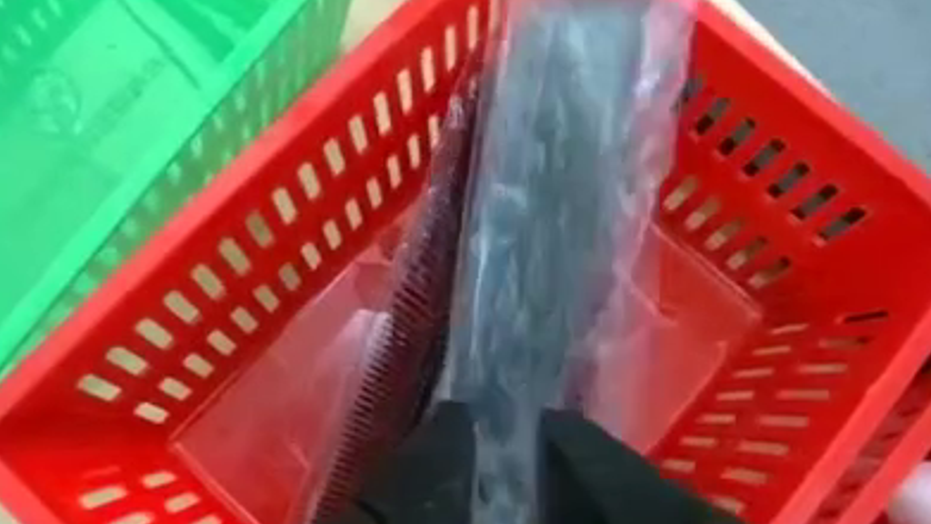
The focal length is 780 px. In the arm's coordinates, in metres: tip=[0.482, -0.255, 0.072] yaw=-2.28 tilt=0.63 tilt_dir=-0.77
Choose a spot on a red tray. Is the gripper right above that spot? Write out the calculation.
Red tray: pixel (789, 203)
Going straight down, the gripper lands at: (461, 467)
Error right in the image ~ 0.067 m
Error up in the image ~ 0.054 m
Image right, in the arm's axes = (cos(yaw), sin(yaw)) = (cos(-2.28), sin(-2.28)) = (-0.651, -0.759)
Image up, in the arm's axes = (-sin(yaw), cos(yaw)) = (0.759, -0.651)
Move = error right * image right + error up * image up = 0.067 * (-0.651, -0.759) + 0.054 * (0.759, -0.651) = (-0.003, -0.086) m
New position = tip + move = (0.482, -0.255) + (-0.003, -0.086) = (0.479, -0.341) m
Length of the move = sqrt((-0.003)**2 + (-0.086)**2) = 0.086 m
Lined up (within 0.02 m)? 0.086 >= 0.02, so no
